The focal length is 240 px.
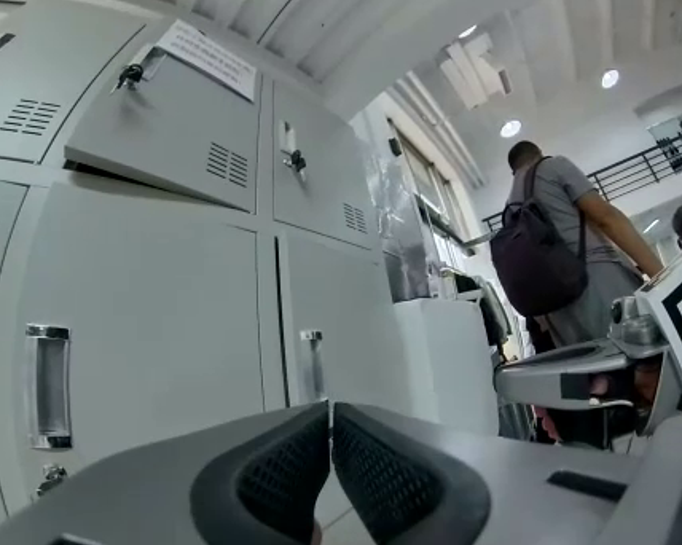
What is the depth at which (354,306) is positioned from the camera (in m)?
0.439

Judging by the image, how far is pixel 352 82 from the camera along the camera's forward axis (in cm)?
131.8

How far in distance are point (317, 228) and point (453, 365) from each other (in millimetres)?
457

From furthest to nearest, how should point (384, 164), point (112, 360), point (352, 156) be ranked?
point (384, 164) > point (352, 156) > point (112, 360)

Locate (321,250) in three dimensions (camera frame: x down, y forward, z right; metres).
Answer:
(-0.039, 0.424, -0.035)

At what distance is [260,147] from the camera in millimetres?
395

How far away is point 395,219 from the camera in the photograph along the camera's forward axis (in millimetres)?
858

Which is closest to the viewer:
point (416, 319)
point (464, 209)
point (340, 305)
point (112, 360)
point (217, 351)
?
point (112, 360)

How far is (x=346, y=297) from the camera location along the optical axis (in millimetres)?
432

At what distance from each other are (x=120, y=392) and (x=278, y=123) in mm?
521

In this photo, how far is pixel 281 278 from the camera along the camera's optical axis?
34.3 cm

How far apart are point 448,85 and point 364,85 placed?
3.768 metres

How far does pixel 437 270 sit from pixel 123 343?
83.4 cm

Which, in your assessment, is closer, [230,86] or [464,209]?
[230,86]

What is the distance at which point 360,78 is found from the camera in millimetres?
1301

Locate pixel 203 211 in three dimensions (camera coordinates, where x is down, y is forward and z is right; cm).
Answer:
(-8.2, 28.4, -17.9)

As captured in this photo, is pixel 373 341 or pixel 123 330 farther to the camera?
pixel 373 341

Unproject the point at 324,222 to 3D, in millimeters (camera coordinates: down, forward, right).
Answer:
(-97, 457, -32)

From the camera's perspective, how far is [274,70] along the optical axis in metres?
1.219

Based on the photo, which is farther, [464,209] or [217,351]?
[464,209]

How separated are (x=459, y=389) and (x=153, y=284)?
65.7 centimetres

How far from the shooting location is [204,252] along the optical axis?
0.270 m

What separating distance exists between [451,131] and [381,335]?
545.4 cm
